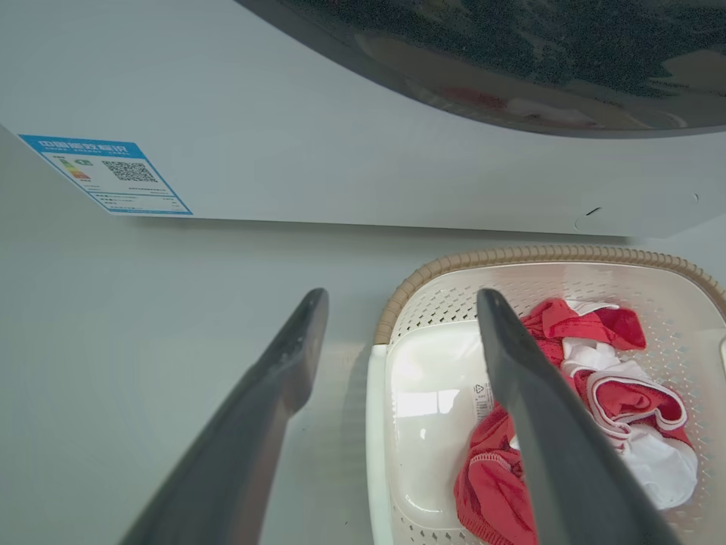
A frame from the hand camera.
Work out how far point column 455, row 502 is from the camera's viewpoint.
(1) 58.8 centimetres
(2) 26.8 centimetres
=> (2)
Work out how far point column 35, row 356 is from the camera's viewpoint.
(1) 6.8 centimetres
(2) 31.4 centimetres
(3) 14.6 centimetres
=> (2)
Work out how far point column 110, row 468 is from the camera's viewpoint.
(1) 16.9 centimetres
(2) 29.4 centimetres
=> (2)
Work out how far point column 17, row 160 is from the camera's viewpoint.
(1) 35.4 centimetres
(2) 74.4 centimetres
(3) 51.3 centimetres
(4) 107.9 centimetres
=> (1)
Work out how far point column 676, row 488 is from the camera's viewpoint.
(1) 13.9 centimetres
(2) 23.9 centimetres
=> (2)
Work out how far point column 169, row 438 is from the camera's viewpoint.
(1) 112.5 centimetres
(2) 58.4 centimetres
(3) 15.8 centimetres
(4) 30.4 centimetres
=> (4)
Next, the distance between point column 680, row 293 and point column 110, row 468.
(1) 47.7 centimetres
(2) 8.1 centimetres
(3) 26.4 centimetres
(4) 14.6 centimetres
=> (1)
